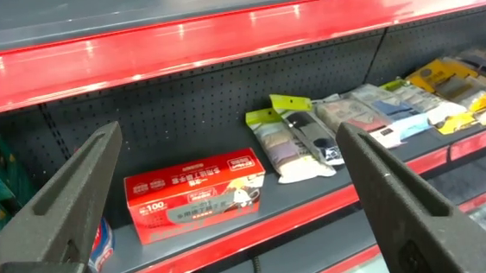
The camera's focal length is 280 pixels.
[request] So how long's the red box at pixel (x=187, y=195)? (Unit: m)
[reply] 0.235
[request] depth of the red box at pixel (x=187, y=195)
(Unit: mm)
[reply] 471
